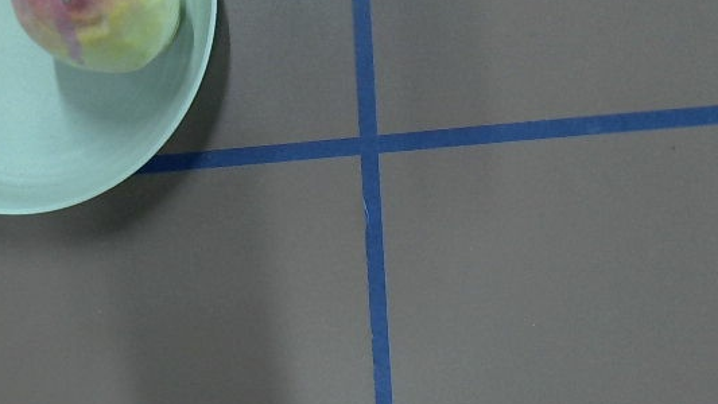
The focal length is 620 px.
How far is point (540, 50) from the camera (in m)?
0.34
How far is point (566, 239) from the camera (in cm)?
34.6
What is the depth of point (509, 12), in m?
0.34
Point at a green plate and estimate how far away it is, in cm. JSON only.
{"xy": [4, 147], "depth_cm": 36.6}
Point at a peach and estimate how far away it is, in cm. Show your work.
Location: (100, 11)
Endpoints: (19, 21), (178, 21)
Apparent span = 178 - 19 = 159 px
True span ≈ 7.7 cm
Distance = focal length × true span / apparent span = 620 × 7.7 / 159 = 30.0 cm
